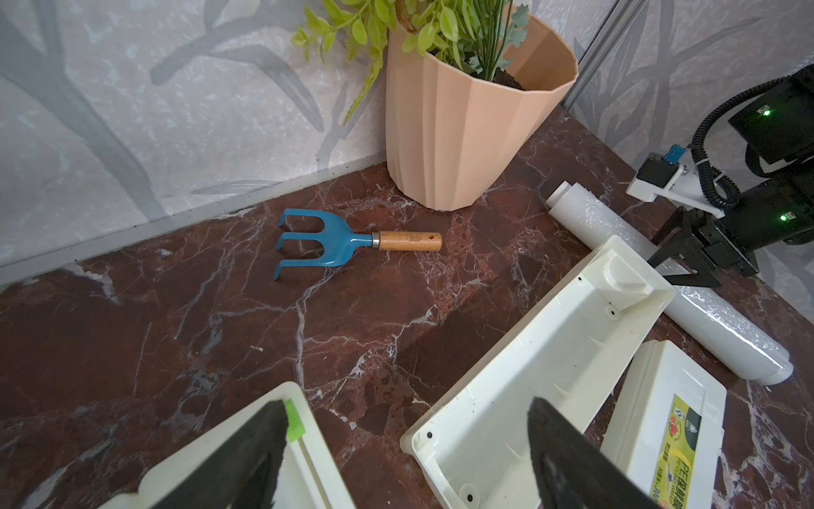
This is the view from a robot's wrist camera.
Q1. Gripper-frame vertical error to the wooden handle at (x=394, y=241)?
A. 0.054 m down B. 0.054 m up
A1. A.

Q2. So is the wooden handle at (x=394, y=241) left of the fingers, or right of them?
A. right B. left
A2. B.

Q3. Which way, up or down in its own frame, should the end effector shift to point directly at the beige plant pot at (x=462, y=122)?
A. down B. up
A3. B.

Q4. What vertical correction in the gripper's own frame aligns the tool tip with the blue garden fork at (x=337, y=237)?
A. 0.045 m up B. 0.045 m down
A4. B.

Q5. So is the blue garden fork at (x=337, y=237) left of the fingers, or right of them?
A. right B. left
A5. B.

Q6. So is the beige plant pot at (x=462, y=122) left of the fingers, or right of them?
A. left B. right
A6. B.

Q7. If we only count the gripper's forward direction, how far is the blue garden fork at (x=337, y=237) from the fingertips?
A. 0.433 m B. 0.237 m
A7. B.

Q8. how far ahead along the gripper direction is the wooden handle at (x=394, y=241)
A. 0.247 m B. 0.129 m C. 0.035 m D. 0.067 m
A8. A.

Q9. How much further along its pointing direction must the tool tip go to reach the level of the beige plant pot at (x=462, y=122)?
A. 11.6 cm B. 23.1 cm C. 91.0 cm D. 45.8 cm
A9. B.

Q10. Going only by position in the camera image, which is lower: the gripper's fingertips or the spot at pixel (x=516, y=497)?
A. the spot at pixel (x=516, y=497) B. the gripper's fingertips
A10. A.

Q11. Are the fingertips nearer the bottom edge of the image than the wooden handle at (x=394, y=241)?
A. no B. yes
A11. B.

